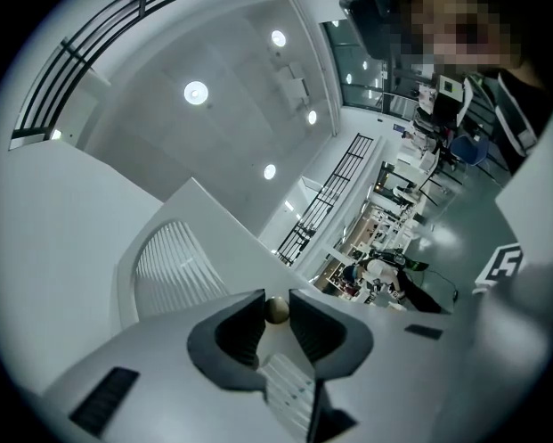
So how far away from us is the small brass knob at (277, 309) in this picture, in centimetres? 10.0
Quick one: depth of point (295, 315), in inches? 3.7
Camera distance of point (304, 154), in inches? 244.1
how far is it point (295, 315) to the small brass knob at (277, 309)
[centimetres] 1.6
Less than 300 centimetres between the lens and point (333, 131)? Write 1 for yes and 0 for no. 0
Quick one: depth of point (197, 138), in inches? 130.4
